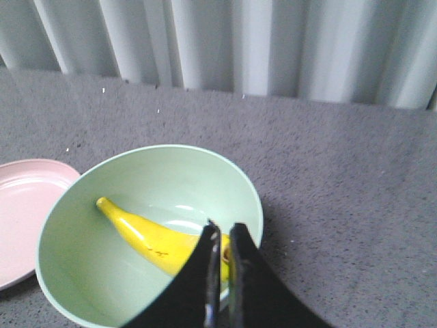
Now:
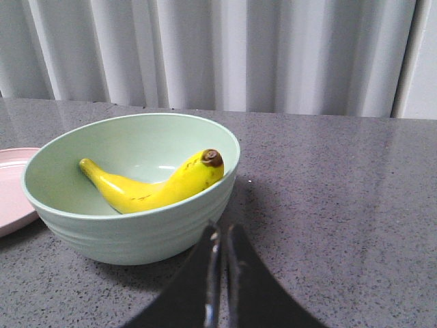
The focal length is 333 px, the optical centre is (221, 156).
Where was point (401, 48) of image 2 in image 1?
out of view
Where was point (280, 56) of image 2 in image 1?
[310, 36]
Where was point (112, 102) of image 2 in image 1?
[122, 77]
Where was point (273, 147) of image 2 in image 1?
[296, 154]
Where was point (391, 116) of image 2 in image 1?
[429, 107]
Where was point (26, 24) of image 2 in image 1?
out of view
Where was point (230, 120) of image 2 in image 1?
[250, 110]
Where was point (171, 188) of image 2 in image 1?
hidden
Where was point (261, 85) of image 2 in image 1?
[285, 67]
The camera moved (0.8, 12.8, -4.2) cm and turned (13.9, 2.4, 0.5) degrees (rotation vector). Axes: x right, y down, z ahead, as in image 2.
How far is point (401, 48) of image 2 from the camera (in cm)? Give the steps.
Same point in image 1: out of view, so can't triangulate
Depth by eye: about 55.8 cm
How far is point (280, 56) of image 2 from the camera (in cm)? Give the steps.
Same point in image 1: (310, 36)
Lens distortion: small
Without the rotation = (310, 36) rotated by (-13.9, -2.4, -0.5) degrees = (290, 122)
Parallax in y = 122 - 56 = 66 px
Pixels from centre = 122 - 156 = -34 px
Depth = (focal length * move down - pixels from centre * move ahead) / parallax = (333 * 12.8 - (-34) * (-4.2)) / 66 = (4262.4 - 142.8) / 66 = 4119.6 / 66 = 62.4 cm
